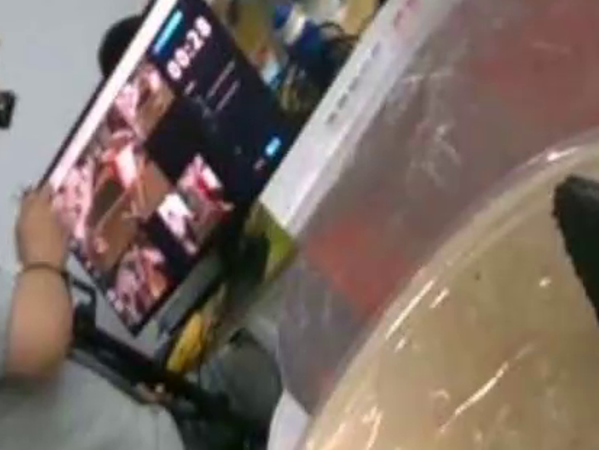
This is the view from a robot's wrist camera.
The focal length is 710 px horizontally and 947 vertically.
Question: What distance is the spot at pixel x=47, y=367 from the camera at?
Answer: 89.4 centimetres

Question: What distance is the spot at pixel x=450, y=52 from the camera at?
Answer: 47.7 centimetres

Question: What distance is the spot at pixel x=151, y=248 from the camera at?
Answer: 157.6 centimetres

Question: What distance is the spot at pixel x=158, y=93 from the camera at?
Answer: 145.9 centimetres

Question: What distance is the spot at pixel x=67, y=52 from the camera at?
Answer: 388.3 centimetres

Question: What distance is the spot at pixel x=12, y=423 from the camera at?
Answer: 89.9 centimetres

